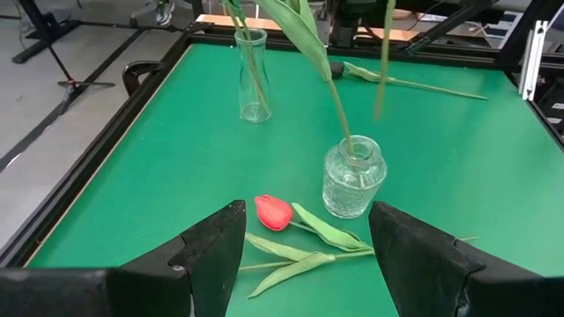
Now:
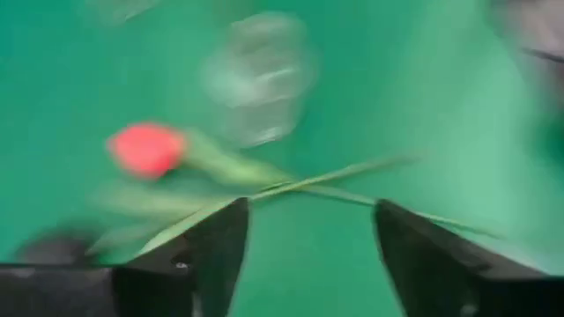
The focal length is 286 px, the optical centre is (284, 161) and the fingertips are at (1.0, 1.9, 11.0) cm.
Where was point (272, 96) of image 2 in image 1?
[367, 185]
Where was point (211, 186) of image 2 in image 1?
[311, 243]
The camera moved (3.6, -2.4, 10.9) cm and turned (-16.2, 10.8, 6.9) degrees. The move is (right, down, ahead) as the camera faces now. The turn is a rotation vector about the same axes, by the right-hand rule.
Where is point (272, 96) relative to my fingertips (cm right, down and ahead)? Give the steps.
Same point in image 1: (367, 185)
Lens distortion: small
Without the rotation = (367, 185) rotated by (16.2, -10.8, -6.9) degrees = (309, 97)
Disparity in x = 309 - 272 = 37 px
Pixels from centre = 309 - 284 = 25 px
Depth = (focal length · move right - pixels from centre · move ahead) / disparity = (286 · 3.6 - 25 · 10.9) / 37 = (1029.6 - 272.5) / 37 = 757.1 / 37 = 20.5 cm
Right of the camera = (x - centre x) · depth / focal length = (272 - 284) · 20.5 / 286 = -0.9 cm
Down from the camera = (y - centre y) · depth / focal length = (96 - 161) · 20.5 / 286 = -4.7 cm
From the fingertips = (right, down, depth) - fingertips = (-0.9, -4.7, 20.5) - (1.0, 1.9, 11.0) = (-1.9, -6.6, 9.5) cm
Between the fingers? no
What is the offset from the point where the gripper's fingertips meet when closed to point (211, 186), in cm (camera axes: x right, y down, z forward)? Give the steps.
Same point in image 1: (311, 243)
Lens distortion: small
Without the rotation = (311, 243) rotated by (16.2, -10.8, -6.9) degrees = (261, 159)
Disparity in x = 261 - 211 = 50 px
Pixels from centre = 261 - 284 = -23 px
Depth = (focal length · move right - pixels from centre · move ahead) / disparity = (286 · 3.6 - (-23) · 10.9) / 50 = (1029.6 - (-250.7)) / 50 = 1280.3 / 50 = 25.6 cm
Right of the camera = (x - centre x) · depth / focal length = (211 - 284) · 25.6 / 286 = -6.5 cm
Down from the camera = (y - centre y) · depth / focal length = (186 - 161) · 25.6 / 286 = 2.2 cm
From the fingertips = (right, down, depth) - fingertips = (-6.5, 2.2, 25.6) - (1.0, 1.9, 11.0) = (-7.5, 0.3, 14.6) cm
Between the fingers? no
